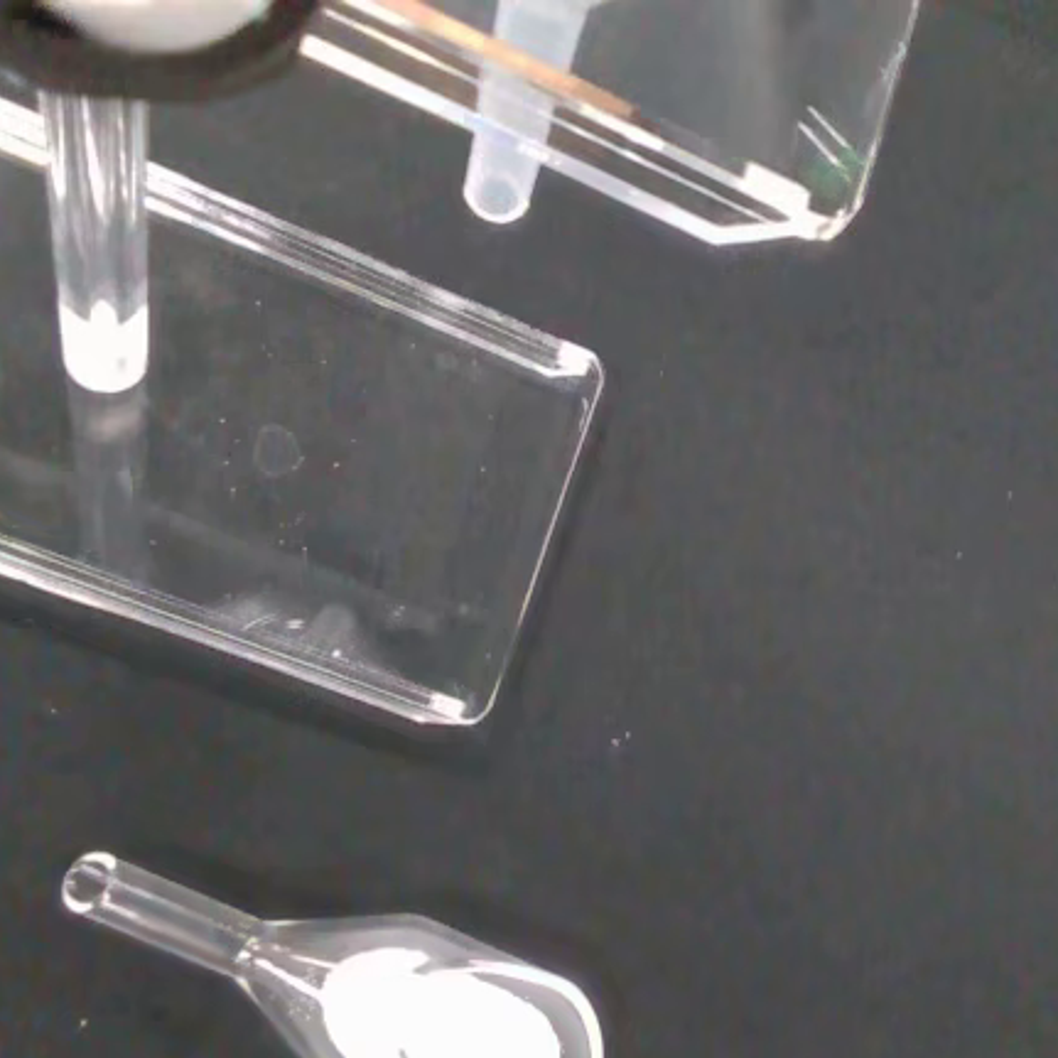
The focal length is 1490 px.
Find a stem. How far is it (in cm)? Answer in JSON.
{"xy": [153, 909], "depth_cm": 28.7}
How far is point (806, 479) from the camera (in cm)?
37.0
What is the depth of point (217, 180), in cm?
34.2
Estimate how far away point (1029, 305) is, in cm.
41.2
